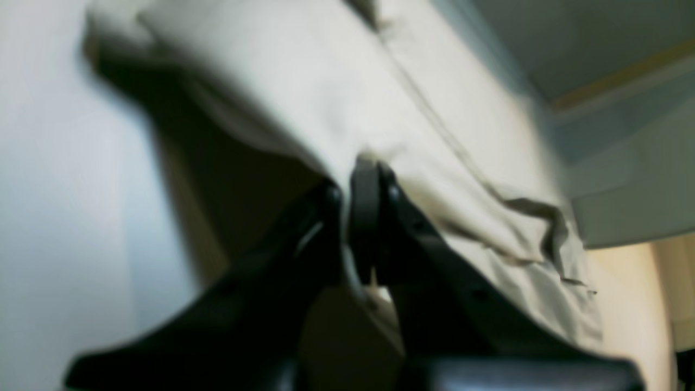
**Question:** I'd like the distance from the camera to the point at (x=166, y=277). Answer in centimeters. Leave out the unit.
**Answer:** 13.9

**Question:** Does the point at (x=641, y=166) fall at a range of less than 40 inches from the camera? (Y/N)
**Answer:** Y.

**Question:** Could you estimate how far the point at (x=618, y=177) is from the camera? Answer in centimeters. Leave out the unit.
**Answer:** 51.7

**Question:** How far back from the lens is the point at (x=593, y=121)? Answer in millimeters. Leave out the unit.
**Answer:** 578

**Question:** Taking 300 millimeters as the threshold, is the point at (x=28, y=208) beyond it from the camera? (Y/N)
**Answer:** N.

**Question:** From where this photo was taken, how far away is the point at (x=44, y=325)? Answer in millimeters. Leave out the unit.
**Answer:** 112

